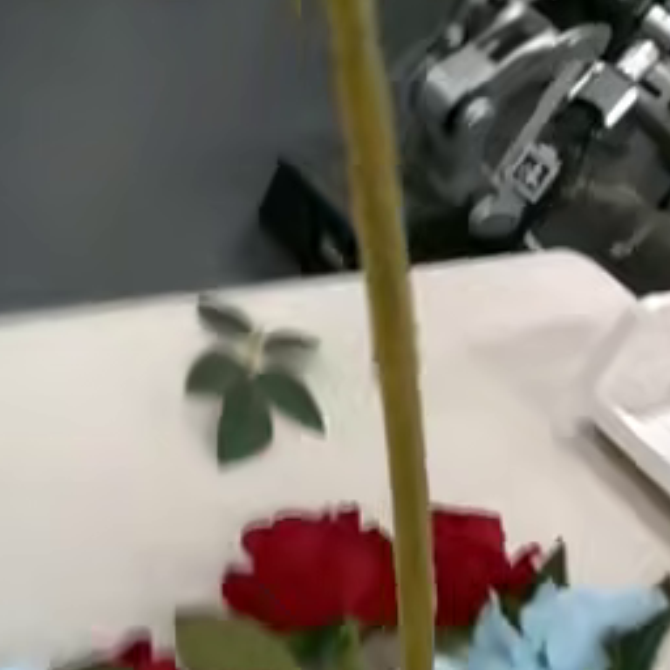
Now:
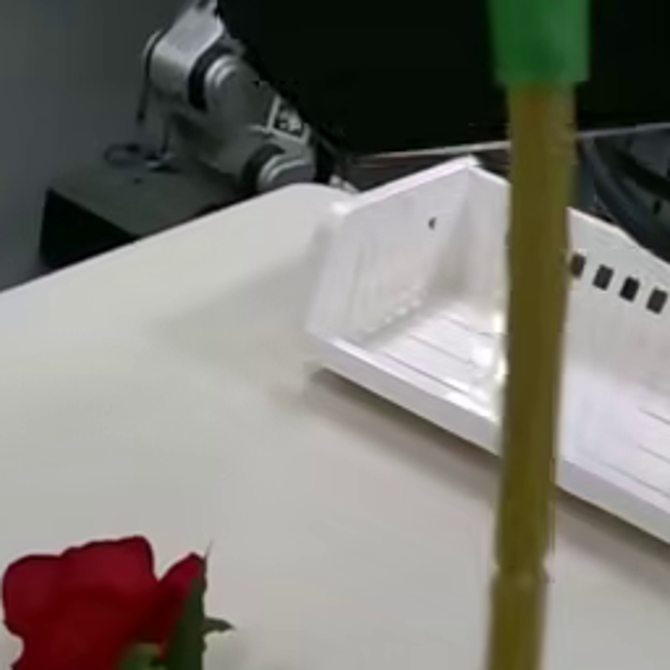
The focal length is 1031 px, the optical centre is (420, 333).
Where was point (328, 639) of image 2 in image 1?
hidden
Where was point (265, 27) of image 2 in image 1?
moved
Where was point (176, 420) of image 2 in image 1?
[483, 429]
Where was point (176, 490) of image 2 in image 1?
[485, 487]
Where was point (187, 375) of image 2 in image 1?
[490, 394]
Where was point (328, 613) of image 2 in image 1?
hidden
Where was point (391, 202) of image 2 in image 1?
out of view
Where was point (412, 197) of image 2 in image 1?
out of view
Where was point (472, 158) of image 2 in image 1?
out of view
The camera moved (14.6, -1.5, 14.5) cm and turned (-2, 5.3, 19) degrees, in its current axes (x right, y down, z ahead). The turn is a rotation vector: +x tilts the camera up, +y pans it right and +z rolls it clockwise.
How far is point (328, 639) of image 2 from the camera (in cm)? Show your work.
Same point in image 1: hidden, so can't triangulate
Depth by eye ≈ 51.4 cm
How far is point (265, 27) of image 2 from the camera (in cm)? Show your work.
Same point in image 1: it moved, so can't triangulate
Depth by eye ≈ 10.2 cm
